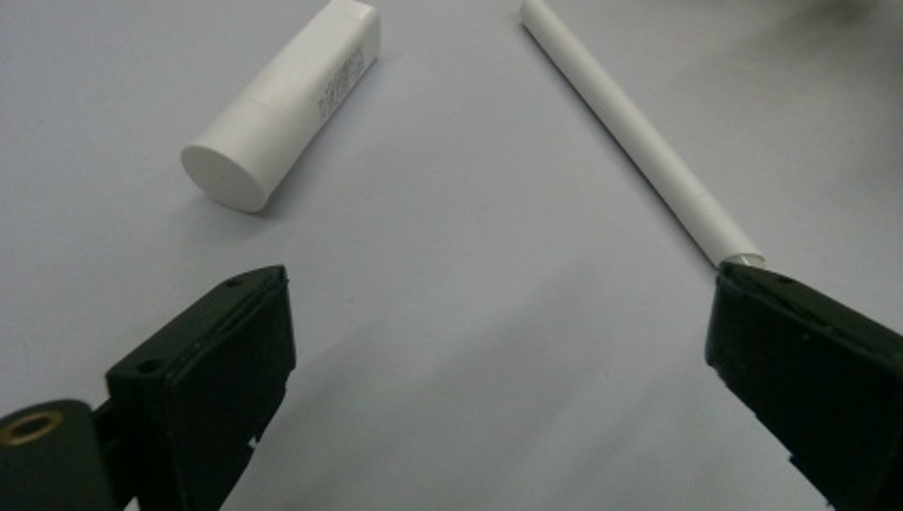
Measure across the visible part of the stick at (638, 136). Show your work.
Physical size ≈ 1.1 cm
Edges: (625, 148), (651, 126)
Apparent size = sqrt((651 - 625)^2 + (148 - 126)^2) = 34 px
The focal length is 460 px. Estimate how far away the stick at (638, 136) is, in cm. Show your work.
Depth = focal length * physical size / apparent size = 460 * 1.1 / 34 = 14.9 cm
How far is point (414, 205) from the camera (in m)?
0.149
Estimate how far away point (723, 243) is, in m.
0.142
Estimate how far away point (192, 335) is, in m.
0.064
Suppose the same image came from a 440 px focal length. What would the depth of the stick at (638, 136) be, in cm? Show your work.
Depth = focal length * physical size / apparent size = 440 * 1.1 / 34 = 14.2 cm
